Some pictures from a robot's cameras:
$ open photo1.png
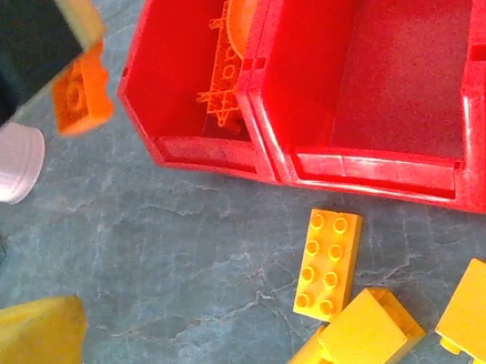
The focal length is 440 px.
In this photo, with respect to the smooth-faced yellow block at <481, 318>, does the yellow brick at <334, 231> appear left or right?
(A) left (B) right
A
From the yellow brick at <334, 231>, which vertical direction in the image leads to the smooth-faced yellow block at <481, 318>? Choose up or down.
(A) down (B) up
A
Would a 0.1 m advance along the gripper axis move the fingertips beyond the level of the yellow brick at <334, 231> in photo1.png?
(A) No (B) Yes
A
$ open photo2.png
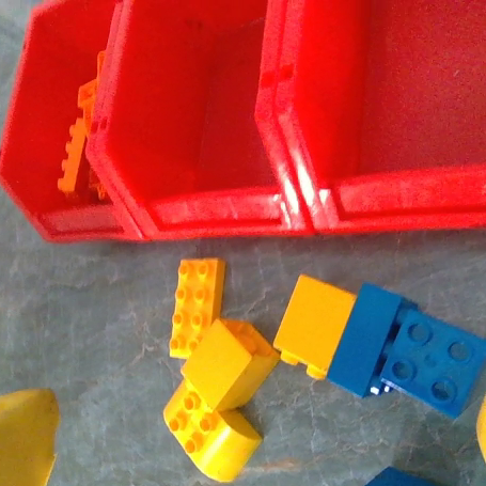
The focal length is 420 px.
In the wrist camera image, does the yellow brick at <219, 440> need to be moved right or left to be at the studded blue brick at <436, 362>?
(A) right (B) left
A
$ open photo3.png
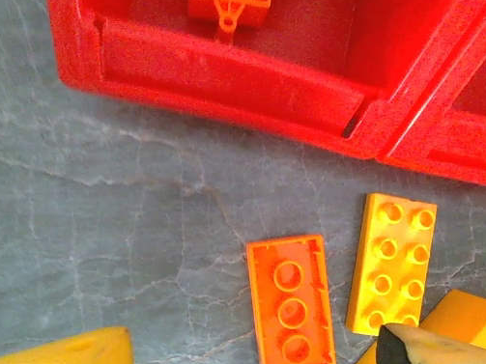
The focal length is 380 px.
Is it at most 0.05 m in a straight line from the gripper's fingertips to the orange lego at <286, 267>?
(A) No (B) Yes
A
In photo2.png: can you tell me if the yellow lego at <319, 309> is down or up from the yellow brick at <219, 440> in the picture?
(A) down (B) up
B
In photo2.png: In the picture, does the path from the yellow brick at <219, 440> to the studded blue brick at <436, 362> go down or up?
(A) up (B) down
A
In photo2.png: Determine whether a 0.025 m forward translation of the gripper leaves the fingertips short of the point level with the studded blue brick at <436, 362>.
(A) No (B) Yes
B
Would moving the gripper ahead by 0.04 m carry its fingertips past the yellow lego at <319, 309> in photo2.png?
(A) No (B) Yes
A
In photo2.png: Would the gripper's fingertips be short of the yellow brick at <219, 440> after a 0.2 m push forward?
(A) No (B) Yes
A
